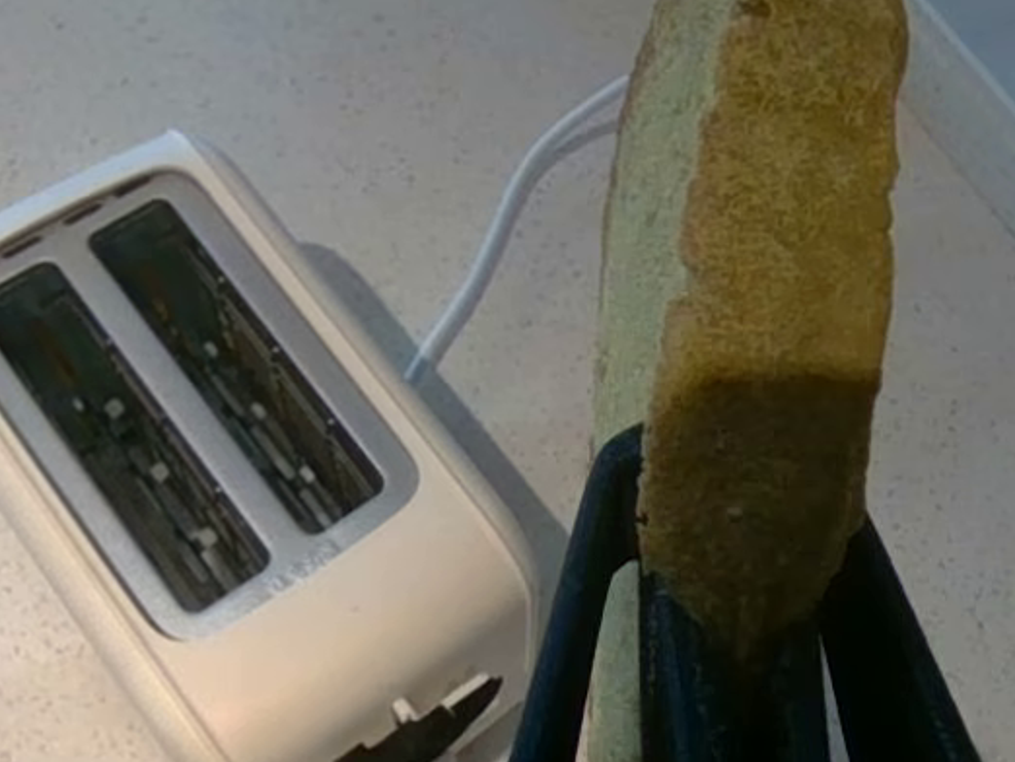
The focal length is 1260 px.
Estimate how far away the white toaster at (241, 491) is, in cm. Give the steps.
Actual size ≈ 12.1 cm
Edge pixels: (71, 609), (401, 382)
Apparent size = sqrt((401 - 71)^2 + (609 - 382)^2) = 401 px
Distance from the camera = focal length * actual size / apparent size = 1260 * 12.1 / 401 = 38.0 cm
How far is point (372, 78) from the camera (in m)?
0.646
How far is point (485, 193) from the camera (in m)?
0.630
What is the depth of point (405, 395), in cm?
40.5
